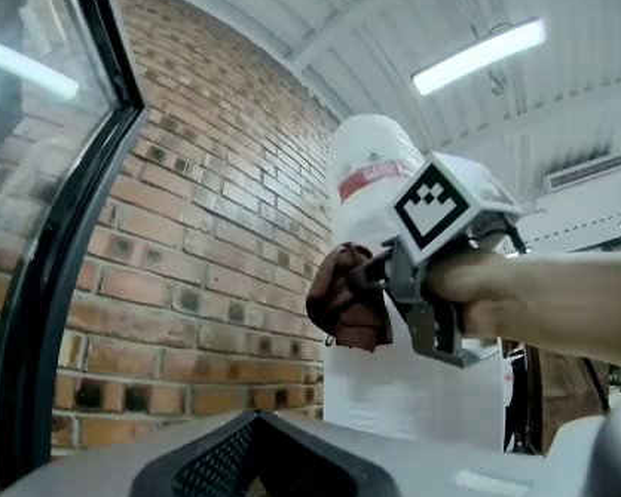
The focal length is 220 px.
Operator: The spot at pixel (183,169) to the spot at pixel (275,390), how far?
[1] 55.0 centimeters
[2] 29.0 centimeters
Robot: [1]
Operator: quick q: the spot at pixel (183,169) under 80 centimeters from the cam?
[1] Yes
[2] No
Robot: [1]
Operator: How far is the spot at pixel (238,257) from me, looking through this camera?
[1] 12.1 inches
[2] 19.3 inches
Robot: [2]
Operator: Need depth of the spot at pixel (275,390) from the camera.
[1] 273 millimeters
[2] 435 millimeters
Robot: [2]
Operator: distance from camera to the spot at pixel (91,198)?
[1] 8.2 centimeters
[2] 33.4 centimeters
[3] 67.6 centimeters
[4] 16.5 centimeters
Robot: [4]
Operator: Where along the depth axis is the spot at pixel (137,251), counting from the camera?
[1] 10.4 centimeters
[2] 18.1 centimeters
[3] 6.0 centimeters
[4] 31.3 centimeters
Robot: [4]
